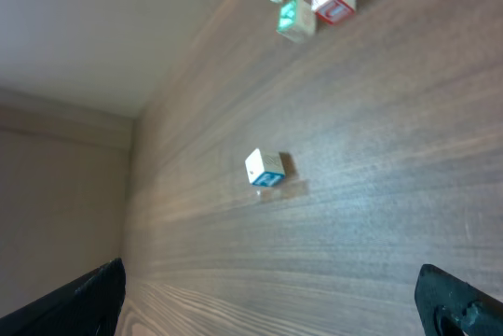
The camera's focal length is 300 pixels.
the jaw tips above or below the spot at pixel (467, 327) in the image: above
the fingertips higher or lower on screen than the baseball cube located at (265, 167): lower
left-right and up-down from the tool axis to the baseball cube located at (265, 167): left 0.7 centimeters, down 6.2 centimeters
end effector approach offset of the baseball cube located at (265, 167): 21.9 centimeters
